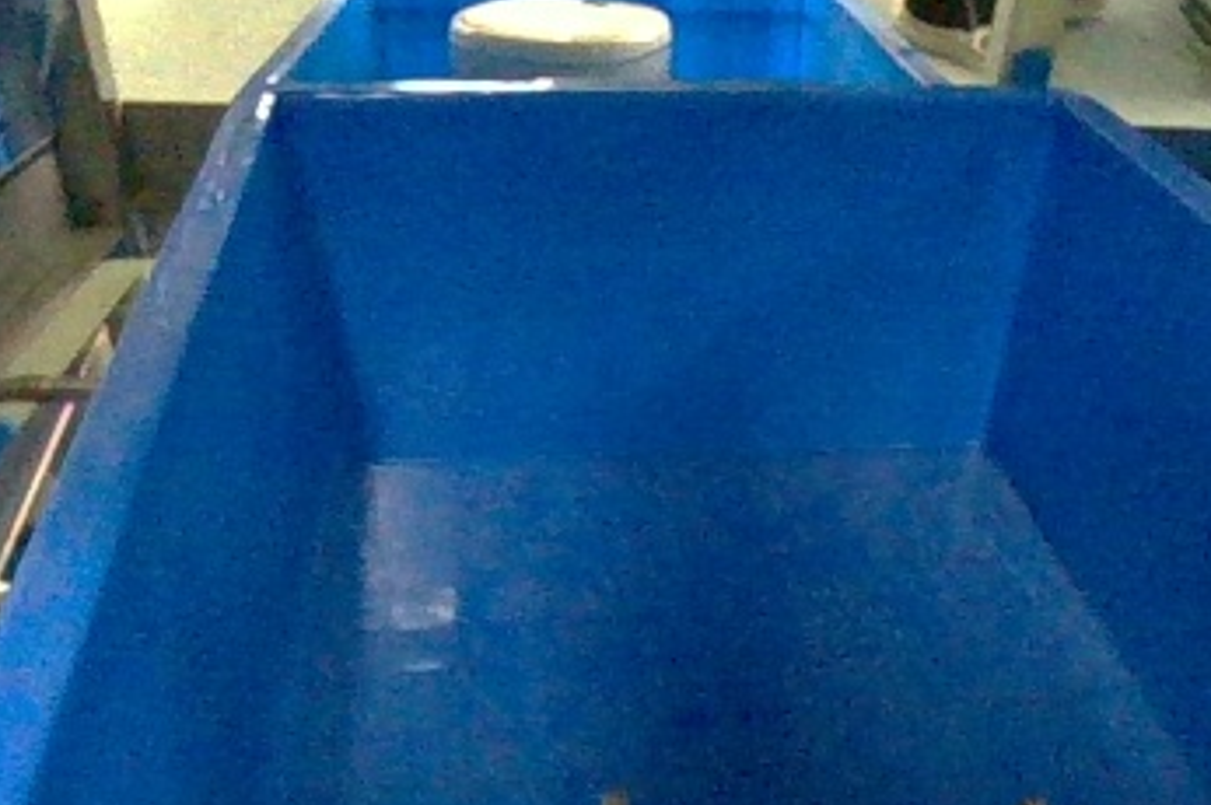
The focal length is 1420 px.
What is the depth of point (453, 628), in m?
0.561
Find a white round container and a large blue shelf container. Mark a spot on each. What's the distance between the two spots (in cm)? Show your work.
White round container: pixel (582, 40), depth ~ 88.1 cm
Large blue shelf container: pixel (834, 474), depth ~ 66.1 cm
Offset across the image ~ 31.9 cm
Depth offset = 88.1 - 66.1 = 22.0 cm
Straight-line distance = sqrt(offset across the image**2 + depth offset**2) = sqrt(31.9**2 + 22.0**2) = 38.8 cm
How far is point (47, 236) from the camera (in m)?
0.957
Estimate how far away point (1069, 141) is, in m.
0.594
